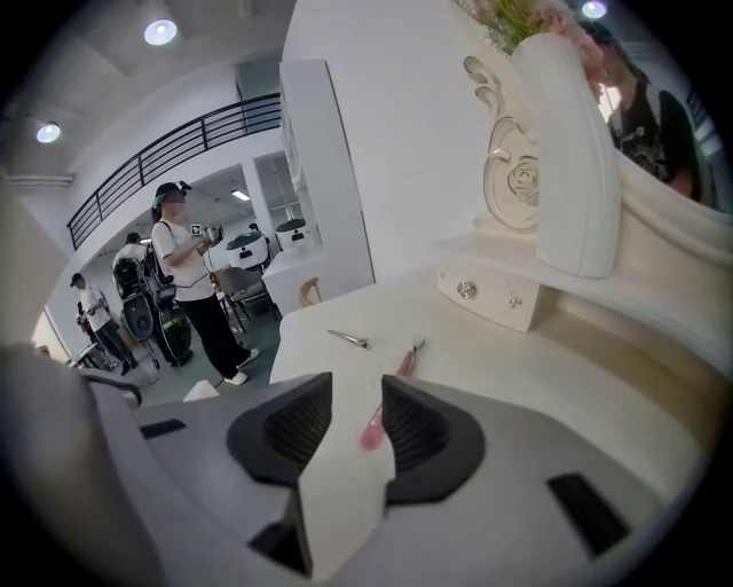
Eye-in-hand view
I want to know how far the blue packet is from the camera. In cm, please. I can't see the blue packet here.
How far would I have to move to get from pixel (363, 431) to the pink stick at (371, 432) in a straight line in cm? 0.7 centimetres
